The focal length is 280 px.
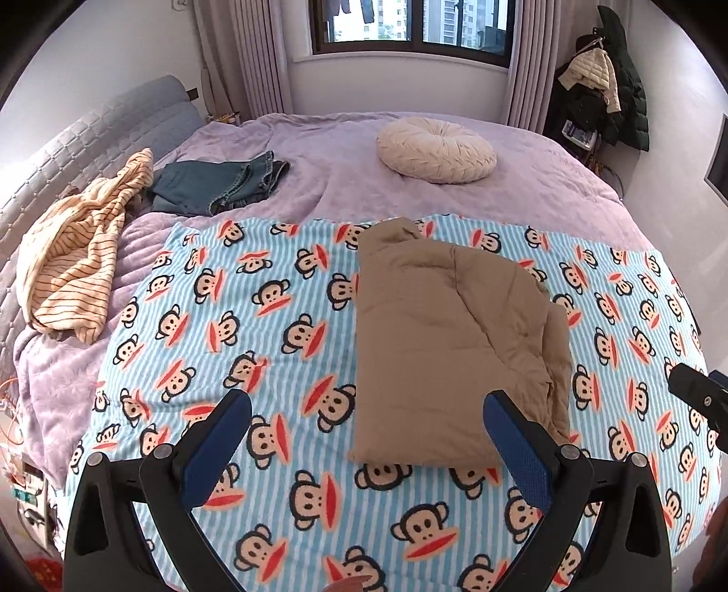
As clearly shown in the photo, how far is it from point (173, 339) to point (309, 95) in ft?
5.95

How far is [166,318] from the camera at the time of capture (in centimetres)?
45.6

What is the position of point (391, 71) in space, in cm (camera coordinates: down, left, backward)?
(-151.8, -16.0, -129.3)

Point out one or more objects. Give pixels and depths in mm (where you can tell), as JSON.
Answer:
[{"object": "grey headboard", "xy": [91, 136]}, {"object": "striped cream garment", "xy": [77, 254]}, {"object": "purple bedspread", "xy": [345, 181], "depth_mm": 723}, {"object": "round cream cushion", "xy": [436, 150], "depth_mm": 641}, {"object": "tan padded garment", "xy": [450, 345], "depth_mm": 314}, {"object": "monkey-print blanket", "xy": [255, 328], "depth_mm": 457}]

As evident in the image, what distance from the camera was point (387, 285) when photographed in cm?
37.8

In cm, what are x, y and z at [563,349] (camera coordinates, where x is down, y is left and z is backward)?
(5.4, -27.8, -32.4)

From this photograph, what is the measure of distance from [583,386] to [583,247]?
39.7 cm

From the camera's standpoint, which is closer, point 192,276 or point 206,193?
point 192,276

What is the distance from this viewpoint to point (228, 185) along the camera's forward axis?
72.3 centimetres

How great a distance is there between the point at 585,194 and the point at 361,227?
2.739ft

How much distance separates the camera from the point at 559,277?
0.49 metres

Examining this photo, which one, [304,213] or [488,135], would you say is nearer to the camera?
[304,213]

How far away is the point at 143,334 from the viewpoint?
43.2 centimetres

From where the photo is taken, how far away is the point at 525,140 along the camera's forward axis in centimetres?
97.0

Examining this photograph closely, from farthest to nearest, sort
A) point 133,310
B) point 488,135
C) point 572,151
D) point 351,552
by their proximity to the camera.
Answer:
point 572,151 > point 488,135 > point 133,310 > point 351,552

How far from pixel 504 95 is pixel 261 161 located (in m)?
1.61

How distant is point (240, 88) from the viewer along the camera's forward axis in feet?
4.37

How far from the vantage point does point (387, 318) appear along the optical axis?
13.86 inches
